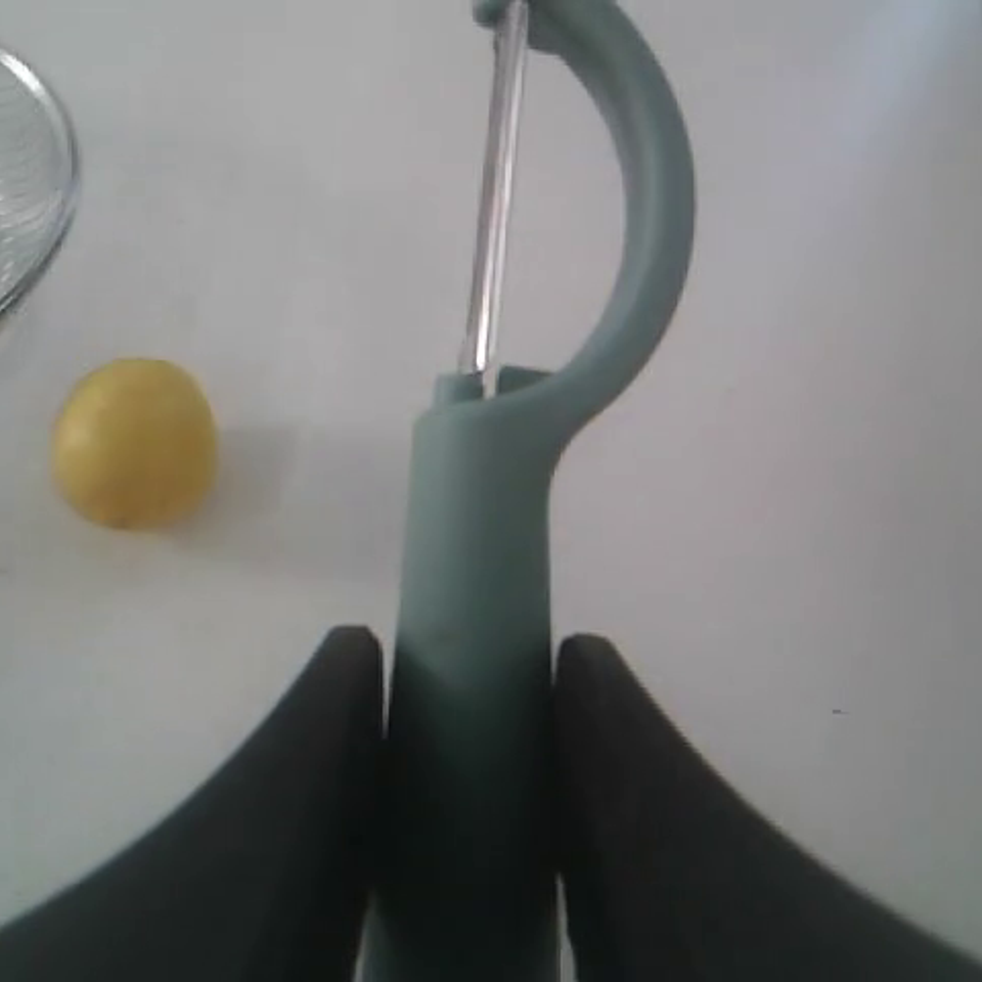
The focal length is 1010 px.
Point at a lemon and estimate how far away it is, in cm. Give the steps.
Pixel: (134, 442)
Endpoints: (135, 359), (135, 530)
Size in the image = 530 - 359 = 171 px
Actual size ≈ 6.0 cm
Distance = focal length × actual size / size in the image = 1010 × 6.0 / 171 = 35.4 cm
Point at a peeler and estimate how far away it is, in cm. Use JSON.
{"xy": [477, 614], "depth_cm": 10.9}
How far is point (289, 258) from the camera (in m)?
0.47
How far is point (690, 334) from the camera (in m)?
0.47
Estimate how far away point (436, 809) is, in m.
0.10
